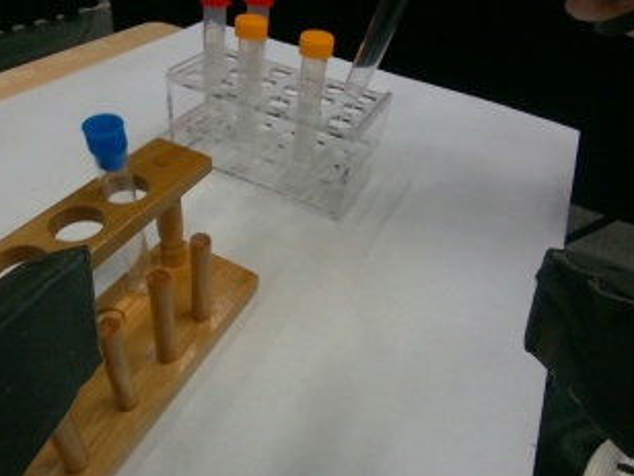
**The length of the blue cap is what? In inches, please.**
approximately 0.9 inches

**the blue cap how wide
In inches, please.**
approximately 0.6 inches

